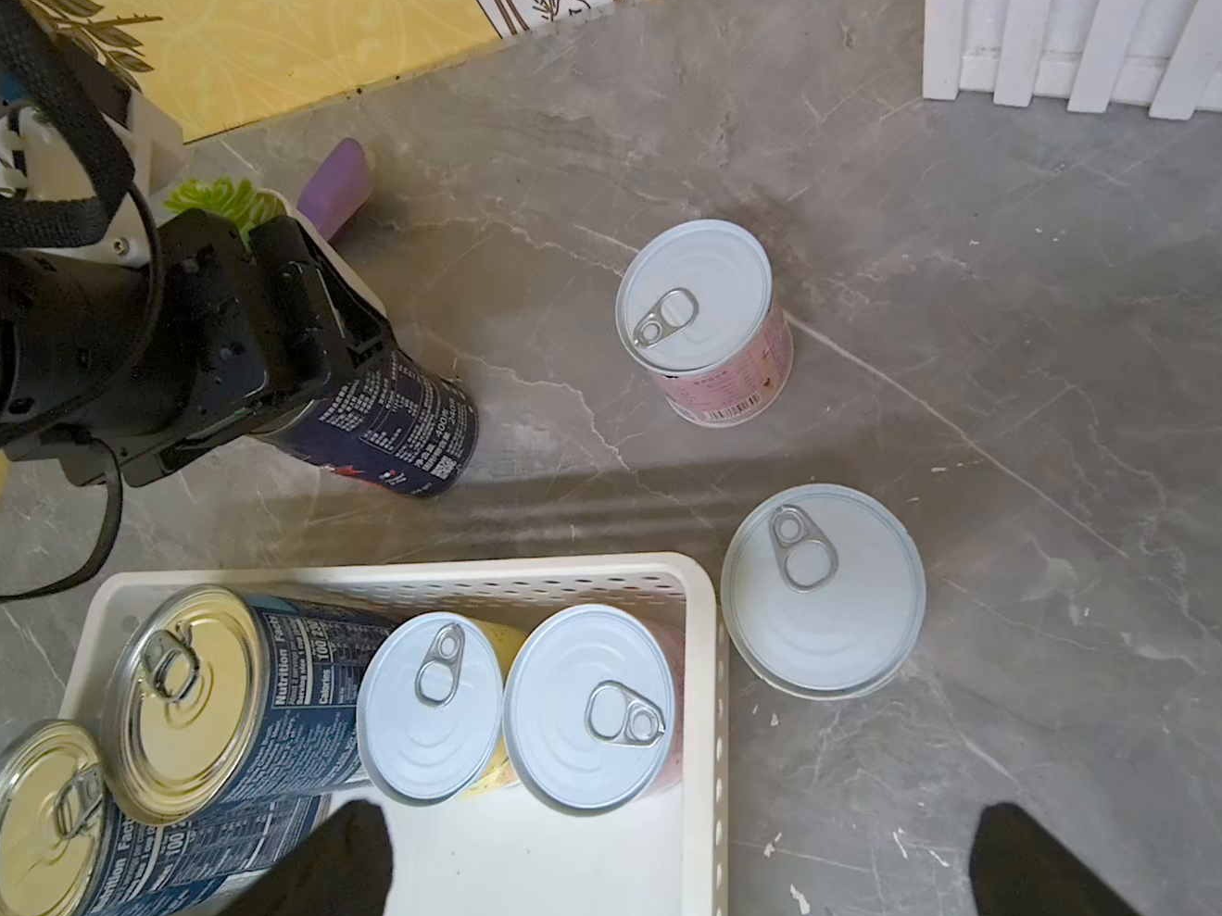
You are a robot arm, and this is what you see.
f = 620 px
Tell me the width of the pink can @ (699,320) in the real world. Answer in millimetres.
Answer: Something like 72 millimeters.
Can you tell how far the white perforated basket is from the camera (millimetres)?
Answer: Looks like 209 millimeters.
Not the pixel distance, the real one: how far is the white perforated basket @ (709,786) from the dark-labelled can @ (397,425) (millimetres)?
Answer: Best guess: 220 millimeters.
